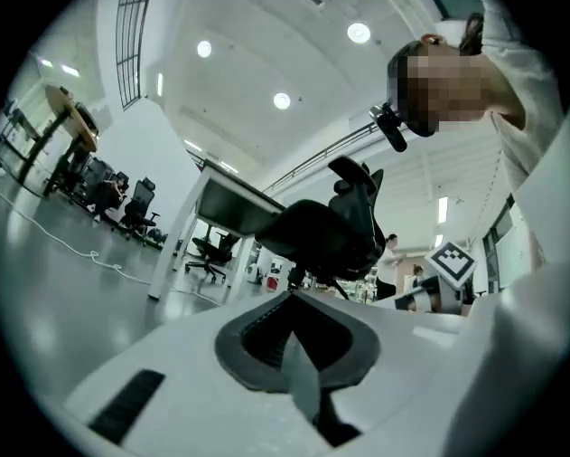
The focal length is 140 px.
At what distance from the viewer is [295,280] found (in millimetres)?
573

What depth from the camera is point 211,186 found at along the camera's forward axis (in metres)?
0.867

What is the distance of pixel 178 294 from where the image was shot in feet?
2.178

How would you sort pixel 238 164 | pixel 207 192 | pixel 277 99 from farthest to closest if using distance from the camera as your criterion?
pixel 238 164 → pixel 277 99 → pixel 207 192

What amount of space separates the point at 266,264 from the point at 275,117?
18.361 ft

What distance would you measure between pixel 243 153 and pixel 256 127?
186.0cm

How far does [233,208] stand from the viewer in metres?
1.142

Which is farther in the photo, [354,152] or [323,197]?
[323,197]

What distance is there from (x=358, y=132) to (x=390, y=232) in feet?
11.652

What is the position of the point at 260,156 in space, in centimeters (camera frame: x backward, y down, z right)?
(-669.7, -384.8, -130.3)

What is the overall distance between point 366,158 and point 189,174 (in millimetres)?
4160

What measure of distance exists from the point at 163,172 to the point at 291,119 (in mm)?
4866

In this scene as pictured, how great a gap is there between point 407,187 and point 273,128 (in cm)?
547.9

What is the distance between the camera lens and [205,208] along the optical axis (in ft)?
4.292

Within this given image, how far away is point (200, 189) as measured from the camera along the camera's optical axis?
62.9 cm

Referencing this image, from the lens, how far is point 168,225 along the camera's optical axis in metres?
2.702

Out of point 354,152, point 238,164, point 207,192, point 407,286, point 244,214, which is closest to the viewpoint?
point 207,192

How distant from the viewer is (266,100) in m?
4.051

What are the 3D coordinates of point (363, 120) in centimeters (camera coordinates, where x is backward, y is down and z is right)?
(-278.3, -289.2, 211.2)

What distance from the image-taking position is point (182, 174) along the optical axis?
2.976 metres

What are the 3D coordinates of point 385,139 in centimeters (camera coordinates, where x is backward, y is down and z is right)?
(-173.2, -148.3, 168.1)

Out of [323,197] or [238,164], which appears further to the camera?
[238,164]

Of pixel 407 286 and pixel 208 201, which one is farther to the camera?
pixel 407 286
